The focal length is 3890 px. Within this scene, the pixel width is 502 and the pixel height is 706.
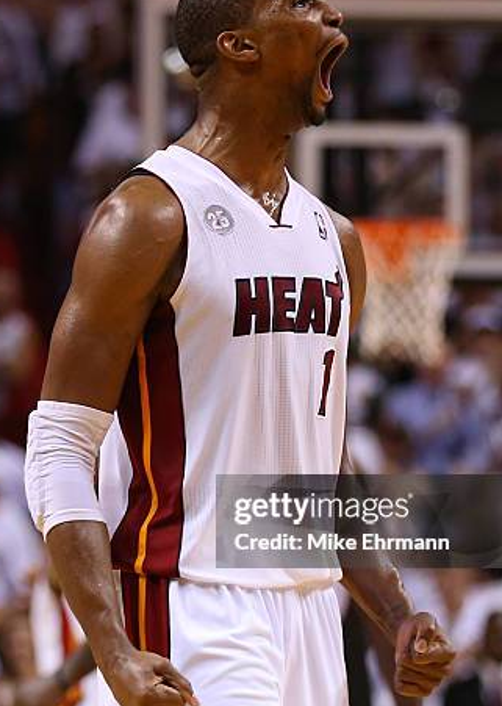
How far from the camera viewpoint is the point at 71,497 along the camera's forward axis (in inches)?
270

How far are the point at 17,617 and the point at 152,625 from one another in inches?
424

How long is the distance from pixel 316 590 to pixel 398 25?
11.7 m

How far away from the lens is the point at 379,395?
23934 millimetres

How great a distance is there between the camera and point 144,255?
6.92m

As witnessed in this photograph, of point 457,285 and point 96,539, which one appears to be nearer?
point 96,539

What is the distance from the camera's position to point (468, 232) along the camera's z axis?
62.8 feet

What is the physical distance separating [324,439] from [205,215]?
1.77ft

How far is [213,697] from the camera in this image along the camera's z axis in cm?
676

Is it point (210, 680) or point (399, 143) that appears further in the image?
point (399, 143)

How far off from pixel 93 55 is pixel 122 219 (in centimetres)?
2189

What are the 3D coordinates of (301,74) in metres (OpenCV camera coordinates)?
(0.09, -0.53, 7.35)

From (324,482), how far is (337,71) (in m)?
11.7

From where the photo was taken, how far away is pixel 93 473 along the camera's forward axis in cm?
703

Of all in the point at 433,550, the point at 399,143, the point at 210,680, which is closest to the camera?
the point at 210,680

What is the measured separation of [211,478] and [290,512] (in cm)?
34

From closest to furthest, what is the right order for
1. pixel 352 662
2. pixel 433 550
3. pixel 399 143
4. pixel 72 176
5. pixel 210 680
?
pixel 210 680, pixel 433 550, pixel 352 662, pixel 399 143, pixel 72 176

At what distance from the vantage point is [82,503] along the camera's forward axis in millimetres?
6852

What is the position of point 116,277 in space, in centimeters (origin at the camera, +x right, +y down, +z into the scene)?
(-24, -13, 687)

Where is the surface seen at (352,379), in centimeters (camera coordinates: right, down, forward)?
(60, 16, 2286)

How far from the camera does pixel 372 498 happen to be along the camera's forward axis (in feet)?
26.2

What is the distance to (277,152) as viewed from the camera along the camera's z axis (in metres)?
7.53

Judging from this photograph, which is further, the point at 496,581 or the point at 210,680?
the point at 496,581
